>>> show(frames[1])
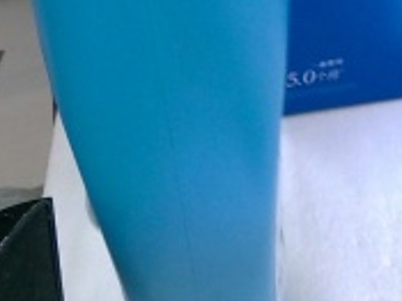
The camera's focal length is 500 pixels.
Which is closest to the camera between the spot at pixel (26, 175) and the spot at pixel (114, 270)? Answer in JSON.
{"answer": "spot at pixel (114, 270)"}
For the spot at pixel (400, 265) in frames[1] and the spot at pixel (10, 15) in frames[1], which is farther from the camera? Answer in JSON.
{"answer": "spot at pixel (10, 15) in frames[1]"}
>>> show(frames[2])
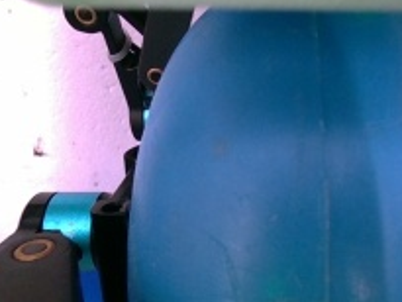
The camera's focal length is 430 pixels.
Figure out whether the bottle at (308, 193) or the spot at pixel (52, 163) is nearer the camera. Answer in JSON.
{"answer": "bottle at (308, 193)"}
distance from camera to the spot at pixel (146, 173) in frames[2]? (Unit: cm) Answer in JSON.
{"answer_cm": 7.4}
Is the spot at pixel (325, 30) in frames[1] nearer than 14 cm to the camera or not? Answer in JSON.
{"answer": false}
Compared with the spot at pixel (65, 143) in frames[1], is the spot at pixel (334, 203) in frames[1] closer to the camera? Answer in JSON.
{"answer": true}
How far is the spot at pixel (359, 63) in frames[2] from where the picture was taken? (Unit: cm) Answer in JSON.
{"answer_cm": 6.7}
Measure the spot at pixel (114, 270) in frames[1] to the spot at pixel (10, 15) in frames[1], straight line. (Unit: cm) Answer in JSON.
{"answer_cm": 209.1}
